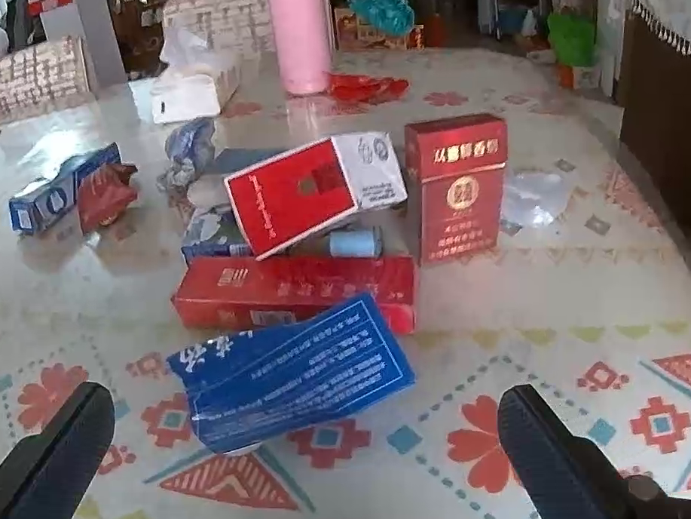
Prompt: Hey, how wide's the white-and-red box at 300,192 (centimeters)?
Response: 4 cm.

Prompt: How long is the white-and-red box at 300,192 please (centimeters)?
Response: 10 cm.

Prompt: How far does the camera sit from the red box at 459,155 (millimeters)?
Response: 237 mm.

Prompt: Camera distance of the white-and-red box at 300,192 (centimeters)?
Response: 24 cm.

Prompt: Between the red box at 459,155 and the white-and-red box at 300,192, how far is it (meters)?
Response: 0.09 m.

